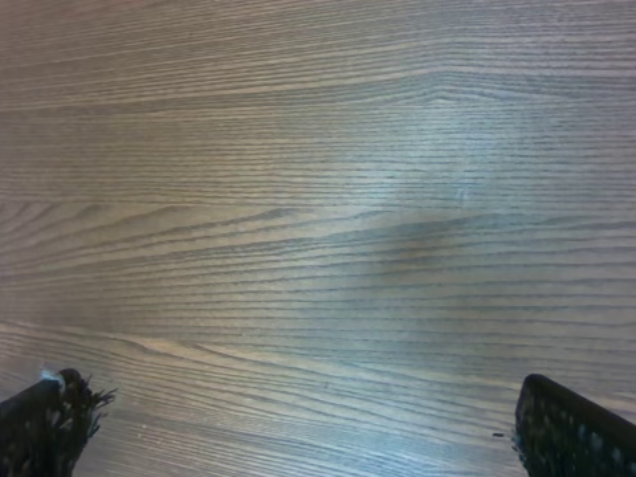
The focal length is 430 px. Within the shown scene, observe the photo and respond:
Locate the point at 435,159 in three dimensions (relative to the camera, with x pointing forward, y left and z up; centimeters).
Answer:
(31.4, -8.5, 5.7)

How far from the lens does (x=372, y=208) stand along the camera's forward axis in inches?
12.90

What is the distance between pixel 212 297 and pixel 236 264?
3.7cm

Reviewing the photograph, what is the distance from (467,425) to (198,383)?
0.732 ft

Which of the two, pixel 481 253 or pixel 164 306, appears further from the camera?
pixel 164 306

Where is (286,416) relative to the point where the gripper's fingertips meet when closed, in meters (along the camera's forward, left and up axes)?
(0.261, 0.024, -0.113)

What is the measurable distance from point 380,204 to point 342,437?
7.40 inches

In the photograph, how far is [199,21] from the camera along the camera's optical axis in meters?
0.356

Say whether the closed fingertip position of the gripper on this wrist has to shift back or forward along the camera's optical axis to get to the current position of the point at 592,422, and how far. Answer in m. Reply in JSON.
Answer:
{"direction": "back", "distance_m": 0.022}

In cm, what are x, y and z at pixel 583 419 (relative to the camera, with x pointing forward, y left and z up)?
(7.4, -4.6, -3.1)

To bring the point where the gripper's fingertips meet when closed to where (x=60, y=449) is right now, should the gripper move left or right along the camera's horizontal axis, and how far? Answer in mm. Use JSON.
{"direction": "left", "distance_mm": 47}

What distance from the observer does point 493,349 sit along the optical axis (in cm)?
31.1

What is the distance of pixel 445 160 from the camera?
1.024 ft

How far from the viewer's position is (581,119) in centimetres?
28.8

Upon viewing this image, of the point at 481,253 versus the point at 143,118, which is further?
the point at 143,118

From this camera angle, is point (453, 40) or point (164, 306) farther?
point (164, 306)

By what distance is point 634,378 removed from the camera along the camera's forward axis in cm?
28.9

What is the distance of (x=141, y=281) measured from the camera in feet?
1.263

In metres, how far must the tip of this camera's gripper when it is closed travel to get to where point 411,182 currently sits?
0.247

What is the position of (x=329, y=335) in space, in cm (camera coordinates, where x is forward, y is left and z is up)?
(34.2, -0.9, -7.7)

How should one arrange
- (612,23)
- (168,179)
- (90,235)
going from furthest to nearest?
(90,235) → (168,179) → (612,23)

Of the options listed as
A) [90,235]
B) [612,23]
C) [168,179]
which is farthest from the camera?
[90,235]

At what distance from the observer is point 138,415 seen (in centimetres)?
39.4

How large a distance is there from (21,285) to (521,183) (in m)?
0.462

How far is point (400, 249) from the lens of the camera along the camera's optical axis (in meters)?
0.324

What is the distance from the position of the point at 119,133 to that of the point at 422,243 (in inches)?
11.04

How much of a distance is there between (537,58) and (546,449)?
285mm
